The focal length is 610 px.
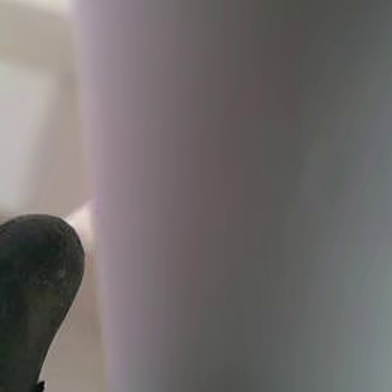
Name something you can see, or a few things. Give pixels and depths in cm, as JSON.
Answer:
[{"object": "tube", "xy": [325, 158], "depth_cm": 4.4}]

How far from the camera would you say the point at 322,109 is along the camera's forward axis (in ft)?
0.139

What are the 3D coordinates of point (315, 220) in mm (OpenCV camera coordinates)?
(9, 2, 47)

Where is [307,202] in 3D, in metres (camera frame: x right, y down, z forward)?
(0.009, 0.000, 0.046)

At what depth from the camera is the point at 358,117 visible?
0.139 ft

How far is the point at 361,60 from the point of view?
41 millimetres

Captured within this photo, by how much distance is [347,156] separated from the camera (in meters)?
0.044

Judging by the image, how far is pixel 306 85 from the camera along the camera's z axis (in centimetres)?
4.2

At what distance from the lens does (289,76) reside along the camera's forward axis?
0.042m

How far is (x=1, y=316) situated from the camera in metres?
0.072

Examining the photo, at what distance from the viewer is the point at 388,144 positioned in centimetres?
4.3
